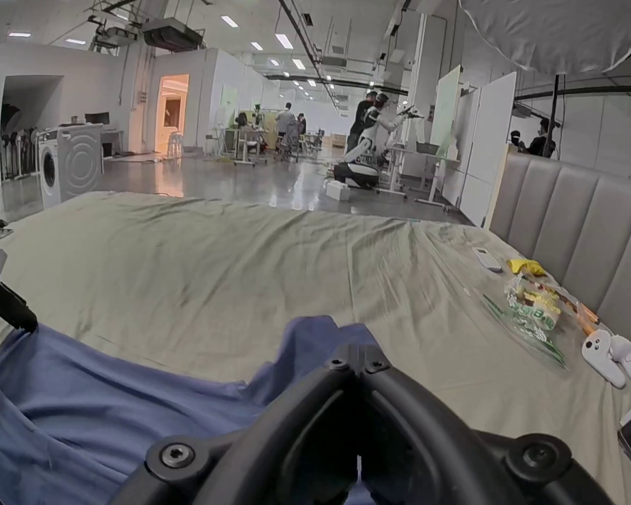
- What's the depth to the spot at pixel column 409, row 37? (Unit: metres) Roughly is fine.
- 5.0 m.
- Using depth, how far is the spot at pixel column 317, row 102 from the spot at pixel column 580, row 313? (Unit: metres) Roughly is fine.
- 7.5 m.
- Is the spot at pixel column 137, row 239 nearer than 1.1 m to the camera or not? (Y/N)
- Y.
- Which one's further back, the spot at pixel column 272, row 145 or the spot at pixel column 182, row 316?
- The spot at pixel column 272, row 145.
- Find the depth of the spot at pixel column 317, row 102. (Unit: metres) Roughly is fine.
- 6.6 m.
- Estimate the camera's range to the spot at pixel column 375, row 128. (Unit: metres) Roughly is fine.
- 3.7 m.
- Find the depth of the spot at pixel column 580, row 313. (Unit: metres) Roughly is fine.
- 0.4 m.
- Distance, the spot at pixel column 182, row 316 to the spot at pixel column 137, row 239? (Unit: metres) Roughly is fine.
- 0.4 m.
